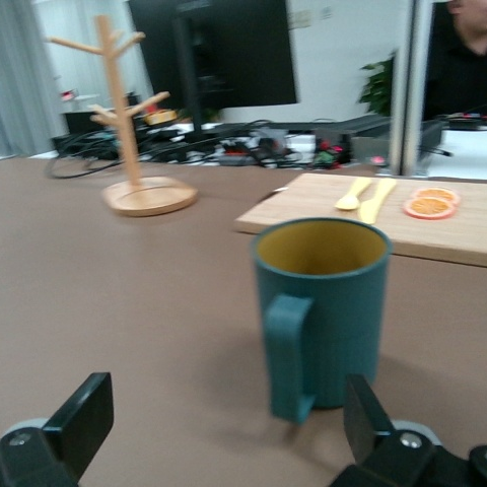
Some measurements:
Aiming the tool tip at the cup @ (327, 347) without moving forward requires 5.2cm to the right and 0.2cm up.
The forward offset of the cup @ (327, 347) from the gripper's fingertips along the tool axis is 5.6cm.
